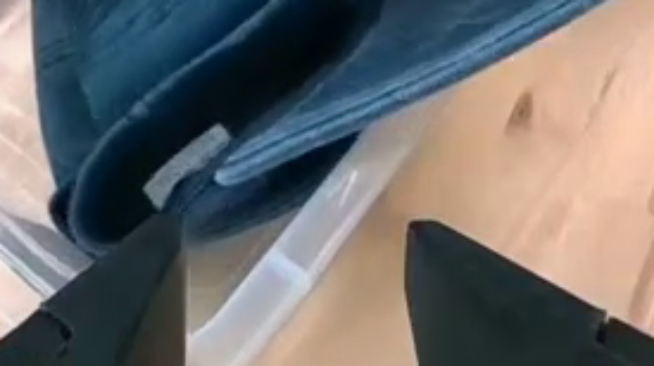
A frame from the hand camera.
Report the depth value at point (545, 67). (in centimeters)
roughly 36.1 centimeters
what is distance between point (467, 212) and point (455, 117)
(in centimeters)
roughly 4.4 centimeters
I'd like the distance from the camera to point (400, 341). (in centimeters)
roughly 32.1 centimeters
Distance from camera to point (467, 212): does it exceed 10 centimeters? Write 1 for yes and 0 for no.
1
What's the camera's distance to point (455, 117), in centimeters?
roughly 35.4 centimeters
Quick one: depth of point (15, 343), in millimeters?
roughly 67 millimeters
